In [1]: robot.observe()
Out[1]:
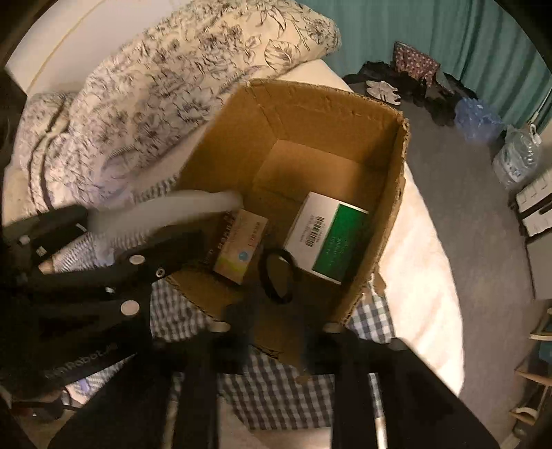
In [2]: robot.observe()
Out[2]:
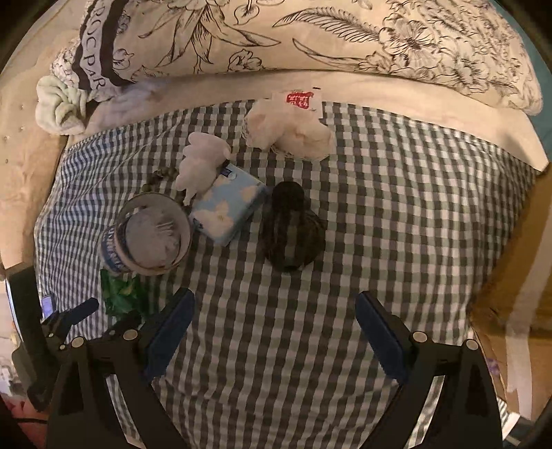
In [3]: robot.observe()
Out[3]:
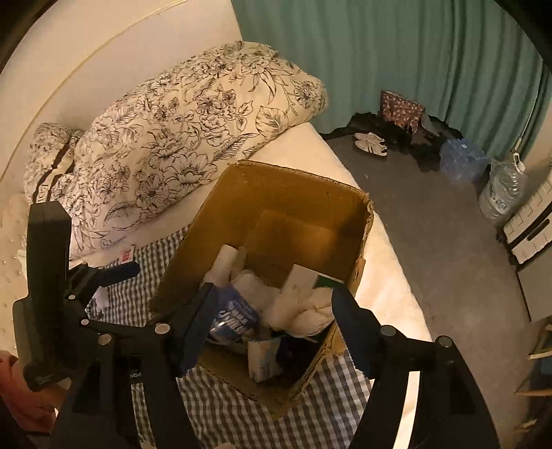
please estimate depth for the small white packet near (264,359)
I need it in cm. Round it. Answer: I'd say 20 cm.
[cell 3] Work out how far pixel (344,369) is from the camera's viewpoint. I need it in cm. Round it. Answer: It's 25 cm away.
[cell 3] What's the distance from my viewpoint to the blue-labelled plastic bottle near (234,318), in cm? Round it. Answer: Its depth is about 22 cm.
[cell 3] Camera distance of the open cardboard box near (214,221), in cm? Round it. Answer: About 30 cm.
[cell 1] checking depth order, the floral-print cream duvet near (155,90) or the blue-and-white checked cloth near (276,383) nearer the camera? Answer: The blue-and-white checked cloth, it seems.
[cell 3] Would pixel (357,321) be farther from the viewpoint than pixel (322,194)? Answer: no
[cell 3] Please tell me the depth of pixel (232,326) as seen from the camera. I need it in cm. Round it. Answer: Somewhere near 21 cm.
